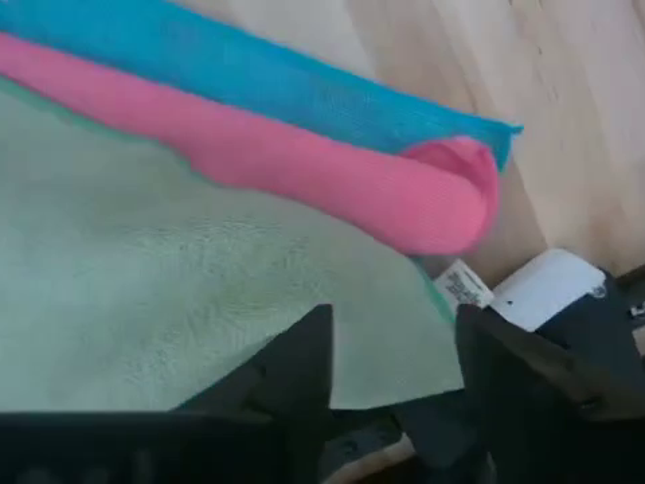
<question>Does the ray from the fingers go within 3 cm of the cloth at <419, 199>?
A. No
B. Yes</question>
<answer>B</answer>
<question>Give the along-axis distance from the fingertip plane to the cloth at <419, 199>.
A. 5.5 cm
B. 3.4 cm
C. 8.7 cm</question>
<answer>C</answer>
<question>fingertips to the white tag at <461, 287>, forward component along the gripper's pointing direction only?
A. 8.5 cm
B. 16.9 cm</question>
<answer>A</answer>
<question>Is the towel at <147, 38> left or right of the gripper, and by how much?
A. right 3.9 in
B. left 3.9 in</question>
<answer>B</answer>
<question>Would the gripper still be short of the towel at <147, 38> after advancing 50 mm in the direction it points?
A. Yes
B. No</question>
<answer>A</answer>
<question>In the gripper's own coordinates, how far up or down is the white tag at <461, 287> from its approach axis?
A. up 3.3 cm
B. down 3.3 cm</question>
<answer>B</answer>
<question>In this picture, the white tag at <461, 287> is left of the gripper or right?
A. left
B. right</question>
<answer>B</answer>
